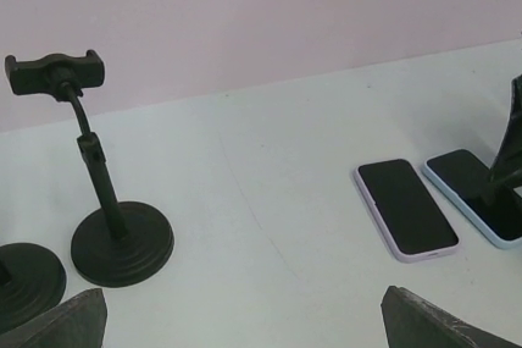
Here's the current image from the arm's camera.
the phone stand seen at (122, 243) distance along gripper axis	9.2 in
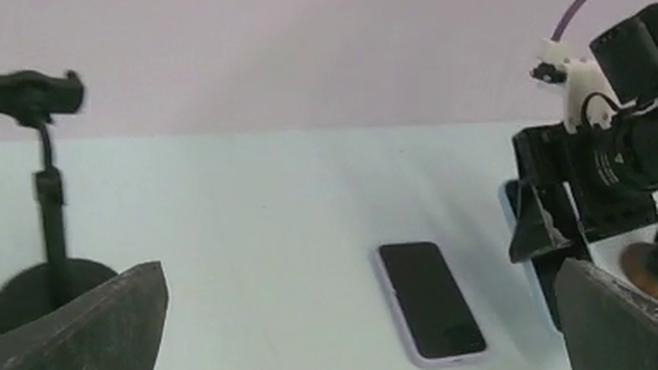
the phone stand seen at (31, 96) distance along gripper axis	9.8 in
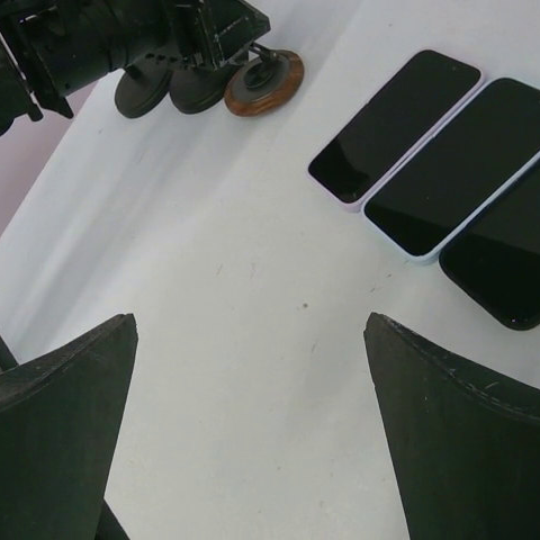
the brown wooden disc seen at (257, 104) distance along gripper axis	14.1 in
